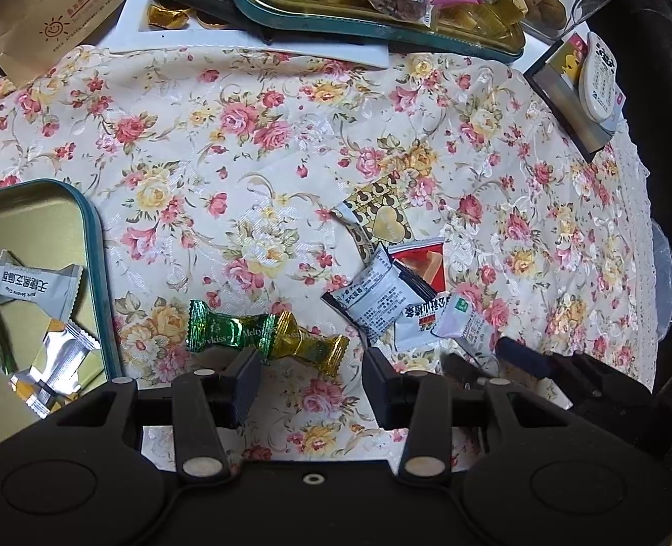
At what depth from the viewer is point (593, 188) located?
0.34m

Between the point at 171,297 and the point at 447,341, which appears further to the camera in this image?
the point at 447,341

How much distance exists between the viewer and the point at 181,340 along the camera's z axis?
233 millimetres

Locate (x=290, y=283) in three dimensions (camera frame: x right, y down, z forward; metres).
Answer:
(-0.031, 0.007, 0.257)

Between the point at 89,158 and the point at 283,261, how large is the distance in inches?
6.52

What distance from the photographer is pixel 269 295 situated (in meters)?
0.25

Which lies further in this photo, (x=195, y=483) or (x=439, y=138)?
(x=439, y=138)

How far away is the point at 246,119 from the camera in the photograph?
0.26 meters

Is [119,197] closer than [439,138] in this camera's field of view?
Yes

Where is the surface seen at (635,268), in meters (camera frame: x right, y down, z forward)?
(0.373, -0.004, 0.360)

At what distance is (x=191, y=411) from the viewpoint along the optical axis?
0.08 m

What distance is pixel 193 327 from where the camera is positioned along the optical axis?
0.23 m

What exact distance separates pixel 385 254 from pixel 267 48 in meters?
0.18

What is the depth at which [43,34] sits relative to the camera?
0.588 feet

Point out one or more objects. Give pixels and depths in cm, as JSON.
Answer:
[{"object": "large teal tin", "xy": [362, 22], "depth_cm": 24.0}, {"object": "green twist candy", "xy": [221, 330], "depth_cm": 23.1}, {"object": "brown paper bag", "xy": [48, 4], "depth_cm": 16.6}, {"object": "white round case", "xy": [600, 80], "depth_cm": 29.8}, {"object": "teal tin tray", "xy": [93, 241], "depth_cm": 20.1}]

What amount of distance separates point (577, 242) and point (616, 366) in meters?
0.16

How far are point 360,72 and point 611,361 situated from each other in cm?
40.4

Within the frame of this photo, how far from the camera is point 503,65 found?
12.10 inches
